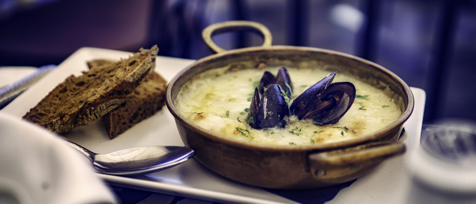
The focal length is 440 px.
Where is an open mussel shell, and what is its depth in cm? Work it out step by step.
Pixel: (324, 101)
Opposite edges: (292, 113), (355, 90)
Apparent size = √((355 − 292)² + (113 − 90)²) = 67 px
Actual size ≈ 4.3 cm
Depth = focal length × actual size / apparent size = 440 × 4.3 / 67 = 28.2 cm
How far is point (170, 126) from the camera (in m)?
0.337
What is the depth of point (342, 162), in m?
0.228
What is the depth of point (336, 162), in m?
0.227
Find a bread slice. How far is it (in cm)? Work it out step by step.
Pixel: (92, 93)
Opposite edges: (34, 122), (158, 50)
Apparent size = √((158 − 34)² + (122 − 50)²) = 143 px
Actual size ≈ 10.2 cm
Depth = focal length × actual size / apparent size = 440 × 10.2 / 143 = 31.4 cm
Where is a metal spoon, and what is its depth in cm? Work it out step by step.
Pixel: (136, 159)
Opposite edges: (65, 143), (192, 154)
Apparent size = √((192 − 65)² + (154 − 143)²) = 127 px
Actual size ≈ 7.8 cm
Depth = focal length × actual size / apparent size = 440 × 7.8 / 127 = 27.0 cm
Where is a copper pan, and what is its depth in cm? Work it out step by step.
Pixel: (290, 158)
Opposite edges: (166, 101), (398, 137)
Apparent size = √((398 − 166)² + (137 − 101)²) = 235 px
Actual size ≈ 13.3 cm
Depth = focal length × actual size / apparent size = 440 × 13.3 / 235 = 24.9 cm
